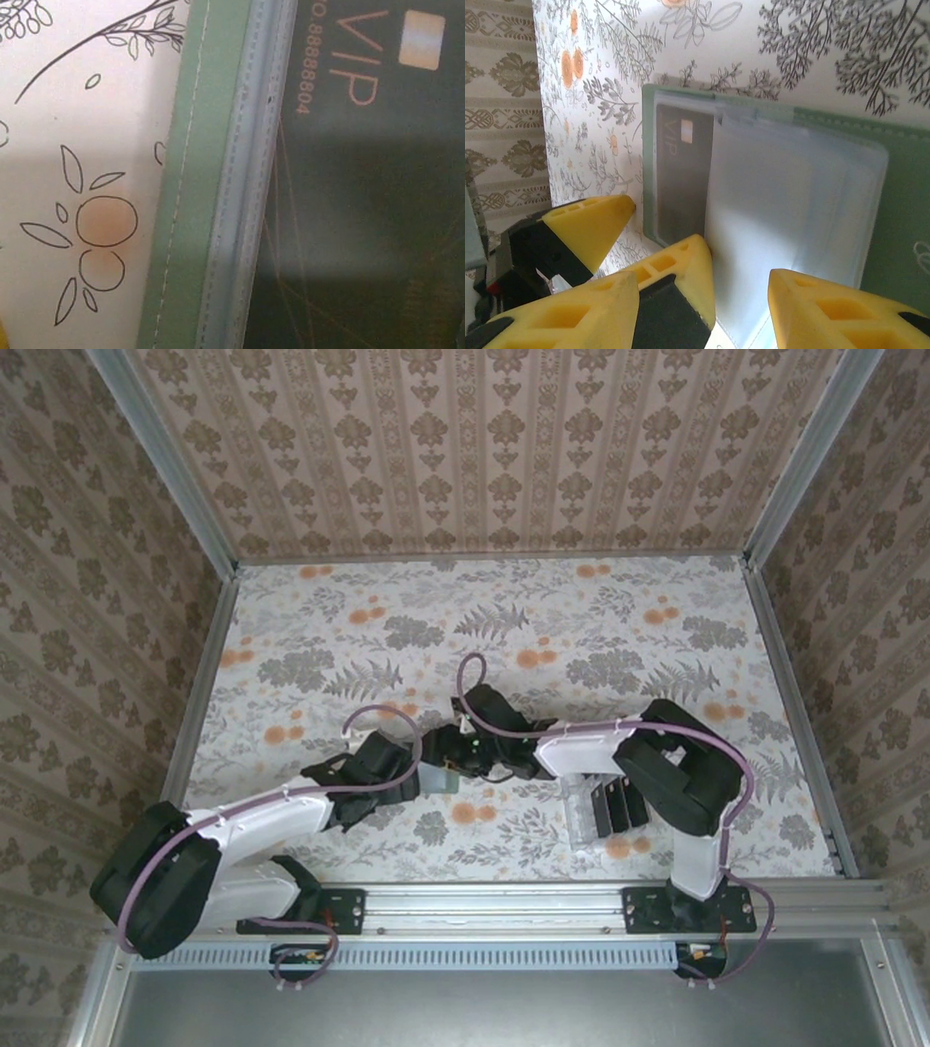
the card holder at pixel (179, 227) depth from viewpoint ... 3.6 inches
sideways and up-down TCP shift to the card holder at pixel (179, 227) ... left: 0.4 inches / up: 0.8 inches
